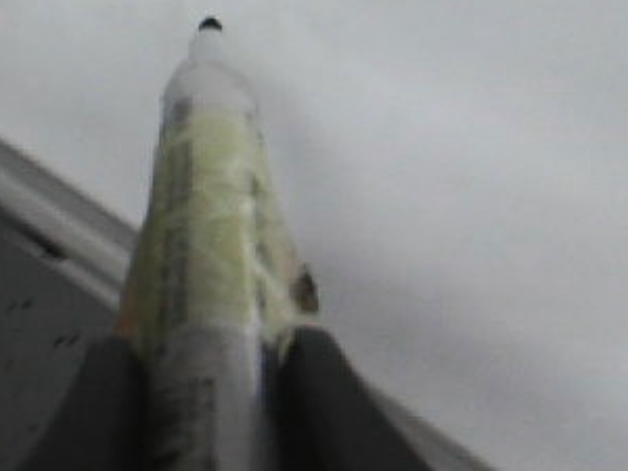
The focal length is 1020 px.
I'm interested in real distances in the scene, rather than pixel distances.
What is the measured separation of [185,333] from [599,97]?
132mm

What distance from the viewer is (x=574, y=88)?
0.711ft

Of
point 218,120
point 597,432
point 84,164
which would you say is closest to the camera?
point 218,120

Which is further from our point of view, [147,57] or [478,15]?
[147,57]

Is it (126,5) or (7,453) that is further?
(7,453)

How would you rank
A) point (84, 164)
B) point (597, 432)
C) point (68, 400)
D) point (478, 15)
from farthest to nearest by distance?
point (84, 164) > point (597, 432) > point (478, 15) > point (68, 400)

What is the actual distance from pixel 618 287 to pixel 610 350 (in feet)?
0.053

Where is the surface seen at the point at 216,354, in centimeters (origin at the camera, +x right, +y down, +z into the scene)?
(-1.0, 1.3, 11.0)

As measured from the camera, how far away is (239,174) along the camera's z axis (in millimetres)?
136

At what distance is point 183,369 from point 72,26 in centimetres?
17.4

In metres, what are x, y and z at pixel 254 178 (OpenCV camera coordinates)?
(-0.008, -0.008, 0.138)

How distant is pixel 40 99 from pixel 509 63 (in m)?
0.130

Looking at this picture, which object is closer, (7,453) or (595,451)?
(595,451)

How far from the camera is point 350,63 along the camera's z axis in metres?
0.235

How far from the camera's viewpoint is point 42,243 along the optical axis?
290 mm

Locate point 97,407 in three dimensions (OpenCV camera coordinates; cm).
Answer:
(-2.0, 1.6, 9.6)

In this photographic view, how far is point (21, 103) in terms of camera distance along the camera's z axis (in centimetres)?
28.0

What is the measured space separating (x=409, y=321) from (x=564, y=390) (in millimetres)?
38

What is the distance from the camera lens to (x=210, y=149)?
0.139m

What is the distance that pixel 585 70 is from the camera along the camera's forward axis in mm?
214

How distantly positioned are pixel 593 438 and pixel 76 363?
92.1 cm

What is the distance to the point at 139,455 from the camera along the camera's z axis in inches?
3.76

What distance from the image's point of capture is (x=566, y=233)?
0.232 metres
